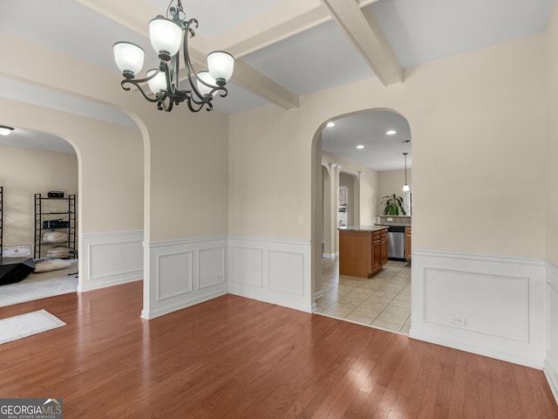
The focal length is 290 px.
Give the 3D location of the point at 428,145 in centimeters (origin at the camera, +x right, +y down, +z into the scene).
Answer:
(149, -64, 292)

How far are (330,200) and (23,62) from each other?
258 inches

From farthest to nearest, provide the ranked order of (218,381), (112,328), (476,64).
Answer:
(112,328) > (476,64) > (218,381)

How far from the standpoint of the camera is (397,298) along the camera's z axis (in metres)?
4.27

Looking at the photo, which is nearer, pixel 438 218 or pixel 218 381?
pixel 218 381

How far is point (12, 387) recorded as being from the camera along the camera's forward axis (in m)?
2.14

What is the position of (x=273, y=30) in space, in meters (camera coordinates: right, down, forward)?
(-0.04, -1.39, 2.28)

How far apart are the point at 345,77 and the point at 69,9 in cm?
254

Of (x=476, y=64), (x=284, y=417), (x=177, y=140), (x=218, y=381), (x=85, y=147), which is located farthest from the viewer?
(x=85, y=147)

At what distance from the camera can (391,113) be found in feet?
14.5

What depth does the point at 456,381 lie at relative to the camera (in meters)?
2.23

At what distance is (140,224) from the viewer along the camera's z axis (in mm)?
5426

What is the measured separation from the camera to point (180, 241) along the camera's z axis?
3867 millimetres

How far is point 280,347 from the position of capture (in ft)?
9.09

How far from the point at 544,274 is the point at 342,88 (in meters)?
2.66

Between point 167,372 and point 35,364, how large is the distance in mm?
1146

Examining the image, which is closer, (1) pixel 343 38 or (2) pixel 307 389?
(2) pixel 307 389

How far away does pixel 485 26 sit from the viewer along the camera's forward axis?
2.34m

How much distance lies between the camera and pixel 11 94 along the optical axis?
12.1 feet

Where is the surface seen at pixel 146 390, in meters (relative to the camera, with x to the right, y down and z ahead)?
(-0.95, 1.31, 2.11)

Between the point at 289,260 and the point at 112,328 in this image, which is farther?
the point at 289,260

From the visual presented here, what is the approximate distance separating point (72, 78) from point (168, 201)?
159cm

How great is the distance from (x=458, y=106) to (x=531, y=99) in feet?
1.74
